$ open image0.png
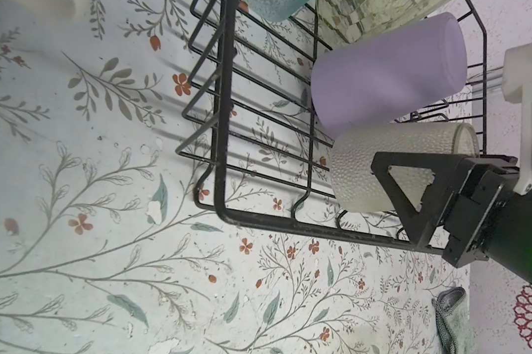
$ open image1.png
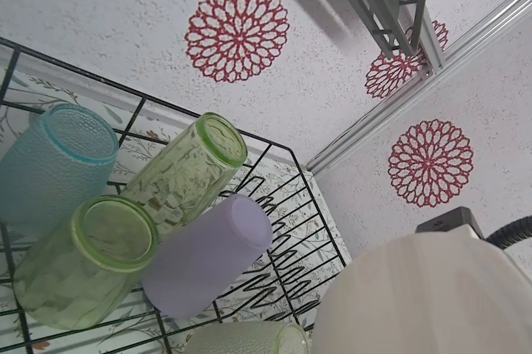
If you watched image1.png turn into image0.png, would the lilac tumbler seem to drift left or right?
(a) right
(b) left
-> a
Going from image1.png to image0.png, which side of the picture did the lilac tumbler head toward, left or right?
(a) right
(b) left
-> a
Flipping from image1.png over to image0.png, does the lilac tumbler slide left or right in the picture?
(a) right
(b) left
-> a
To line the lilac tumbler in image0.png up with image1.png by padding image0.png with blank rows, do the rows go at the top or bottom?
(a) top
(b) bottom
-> a
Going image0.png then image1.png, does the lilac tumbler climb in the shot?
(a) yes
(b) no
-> b
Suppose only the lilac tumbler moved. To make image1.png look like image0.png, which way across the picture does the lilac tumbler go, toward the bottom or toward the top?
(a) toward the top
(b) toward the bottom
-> a
